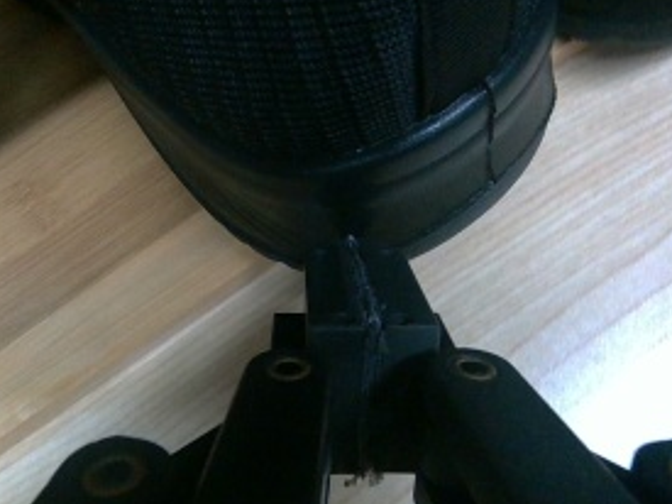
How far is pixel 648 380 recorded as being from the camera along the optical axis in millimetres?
123

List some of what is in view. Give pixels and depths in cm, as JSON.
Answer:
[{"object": "black shoe", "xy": [333, 84], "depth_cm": 8.5}]

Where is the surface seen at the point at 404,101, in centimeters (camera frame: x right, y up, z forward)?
(1.1, 2.5, 8.9)

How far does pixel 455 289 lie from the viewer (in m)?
0.13

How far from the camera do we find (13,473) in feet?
0.42

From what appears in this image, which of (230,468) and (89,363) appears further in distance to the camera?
(89,363)

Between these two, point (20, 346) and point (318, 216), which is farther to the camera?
point (20, 346)

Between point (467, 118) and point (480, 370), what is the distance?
45mm

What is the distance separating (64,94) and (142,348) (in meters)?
0.08

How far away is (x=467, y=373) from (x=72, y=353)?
0.322 feet

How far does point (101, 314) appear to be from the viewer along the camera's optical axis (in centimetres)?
12.8

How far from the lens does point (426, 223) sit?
97 mm

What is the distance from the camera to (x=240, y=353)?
0.435 feet

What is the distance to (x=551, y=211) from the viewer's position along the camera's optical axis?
0.14m

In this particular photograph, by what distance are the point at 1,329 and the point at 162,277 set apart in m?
0.05

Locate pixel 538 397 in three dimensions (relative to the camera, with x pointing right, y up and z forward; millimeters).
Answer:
(25, -18, 67)

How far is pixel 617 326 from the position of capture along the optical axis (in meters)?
0.13

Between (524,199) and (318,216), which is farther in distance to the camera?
(524,199)
